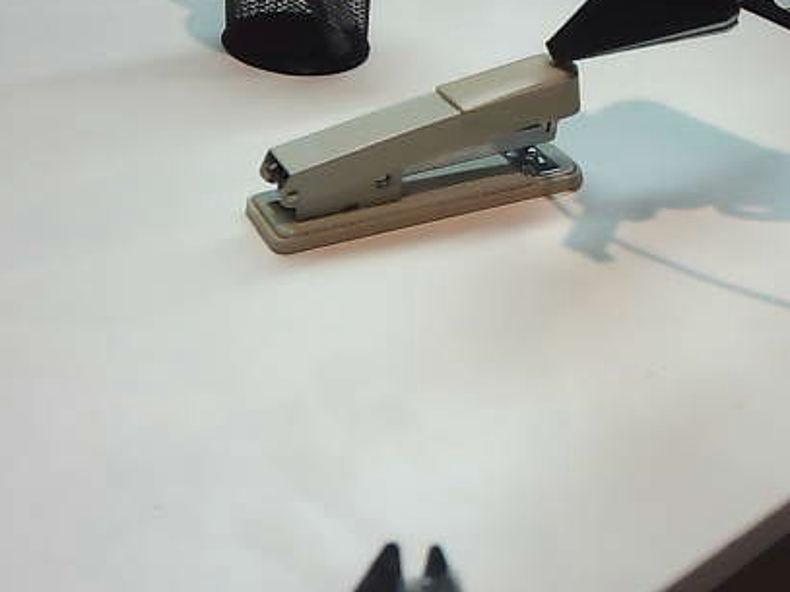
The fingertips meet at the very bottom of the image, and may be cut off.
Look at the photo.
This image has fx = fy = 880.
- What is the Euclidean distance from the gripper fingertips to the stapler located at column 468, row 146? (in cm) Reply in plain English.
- The distance from the fingertips to the stapler located at column 468, row 146 is 29.5 cm.
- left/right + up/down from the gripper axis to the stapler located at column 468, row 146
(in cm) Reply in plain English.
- In the tool frame, pointing the fingers straight at the stapler located at column 468, row 146 calls for a shift of 0.6 cm left and 7.5 cm down.
